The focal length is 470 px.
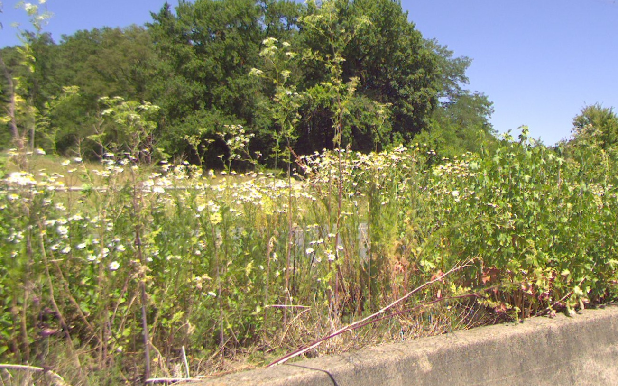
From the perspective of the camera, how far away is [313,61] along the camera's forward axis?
6.69 feet

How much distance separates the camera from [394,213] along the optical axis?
317 centimetres

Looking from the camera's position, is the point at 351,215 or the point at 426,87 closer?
the point at 351,215

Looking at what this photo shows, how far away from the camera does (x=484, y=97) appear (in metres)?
60.2

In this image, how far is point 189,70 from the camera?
1807 inches

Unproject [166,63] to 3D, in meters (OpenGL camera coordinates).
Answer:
(-13.40, 11.83, -45.49)

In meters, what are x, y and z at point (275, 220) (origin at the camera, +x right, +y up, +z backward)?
(-0.17, -0.14, -2.57)

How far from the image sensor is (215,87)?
42.1 m

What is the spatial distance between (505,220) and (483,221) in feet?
0.64

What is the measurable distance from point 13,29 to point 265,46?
1.06m

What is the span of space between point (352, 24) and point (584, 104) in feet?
168

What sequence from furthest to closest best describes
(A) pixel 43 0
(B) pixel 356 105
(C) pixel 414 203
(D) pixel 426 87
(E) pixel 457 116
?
1. (E) pixel 457 116
2. (D) pixel 426 87
3. (B) pixel 356 105
4. (C) pixel 414 203
5. (A) pixel 43 0

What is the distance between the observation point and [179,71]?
44.1m

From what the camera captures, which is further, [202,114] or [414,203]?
[202,114]

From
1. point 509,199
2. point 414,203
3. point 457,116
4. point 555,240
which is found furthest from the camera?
point 457,116

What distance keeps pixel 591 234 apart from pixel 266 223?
1.92m

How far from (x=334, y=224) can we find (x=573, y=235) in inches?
62.5

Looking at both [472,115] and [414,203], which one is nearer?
[414,203]

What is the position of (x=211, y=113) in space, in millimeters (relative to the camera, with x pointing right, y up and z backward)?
(-8282, 6607, -40854)

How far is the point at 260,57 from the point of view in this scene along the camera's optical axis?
83.3 inches

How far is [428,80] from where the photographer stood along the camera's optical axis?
5226 centimetres

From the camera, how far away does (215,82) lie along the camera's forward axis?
1686 inches

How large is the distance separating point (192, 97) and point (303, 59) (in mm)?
45461
